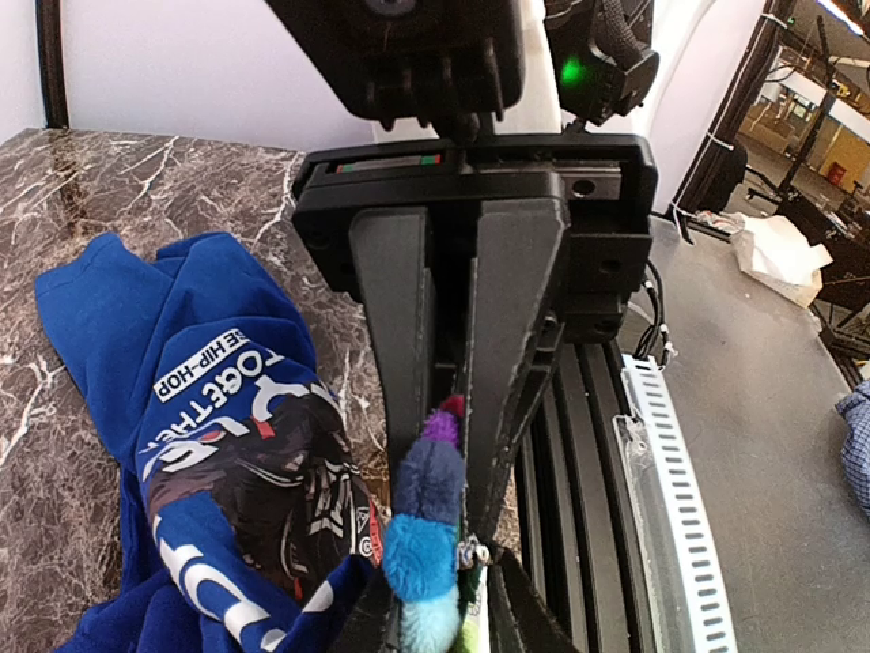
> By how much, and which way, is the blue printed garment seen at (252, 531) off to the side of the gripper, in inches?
left 2.5
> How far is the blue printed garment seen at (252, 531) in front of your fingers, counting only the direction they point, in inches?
1.6
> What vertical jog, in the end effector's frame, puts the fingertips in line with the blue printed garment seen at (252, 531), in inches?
down 1.5
